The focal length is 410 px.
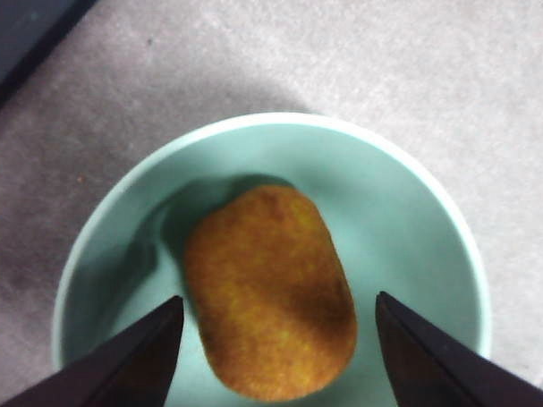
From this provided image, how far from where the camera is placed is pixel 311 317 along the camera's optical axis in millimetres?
121

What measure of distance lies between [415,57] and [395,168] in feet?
0.271

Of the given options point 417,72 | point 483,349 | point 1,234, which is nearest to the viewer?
point 483,349

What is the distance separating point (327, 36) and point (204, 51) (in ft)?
0.172

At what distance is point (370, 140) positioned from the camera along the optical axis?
0.116m

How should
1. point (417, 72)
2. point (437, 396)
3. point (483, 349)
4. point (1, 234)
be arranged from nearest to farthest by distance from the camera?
point (437, 396), point (483, 349), point (1, 234), point (417, 72)

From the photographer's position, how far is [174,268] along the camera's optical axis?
0.503 feet

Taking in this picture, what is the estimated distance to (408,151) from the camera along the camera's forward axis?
17.8 centimetres

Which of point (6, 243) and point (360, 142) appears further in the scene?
point (6, 243)

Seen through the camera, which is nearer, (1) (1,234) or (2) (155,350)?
(2) (155,350)

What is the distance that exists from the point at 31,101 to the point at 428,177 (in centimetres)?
14.6

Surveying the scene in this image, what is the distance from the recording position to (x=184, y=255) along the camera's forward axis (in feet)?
0.440

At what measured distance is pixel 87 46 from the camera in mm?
161

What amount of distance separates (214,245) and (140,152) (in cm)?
6.1

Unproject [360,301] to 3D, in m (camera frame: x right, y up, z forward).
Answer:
(0.036, -0.039, 0.161)

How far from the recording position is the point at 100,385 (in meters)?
0.078

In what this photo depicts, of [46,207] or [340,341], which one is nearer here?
[340,341]

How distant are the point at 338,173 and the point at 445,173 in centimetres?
6.8

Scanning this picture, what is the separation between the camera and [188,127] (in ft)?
0.544

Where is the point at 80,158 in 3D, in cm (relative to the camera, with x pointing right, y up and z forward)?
(-7.4, 1.7, 16.0)

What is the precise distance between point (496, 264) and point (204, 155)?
14.3 centimetres

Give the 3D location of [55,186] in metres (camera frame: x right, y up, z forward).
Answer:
(-0.083, 0.006, 0.159)

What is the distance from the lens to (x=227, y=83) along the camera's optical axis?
16.8cm
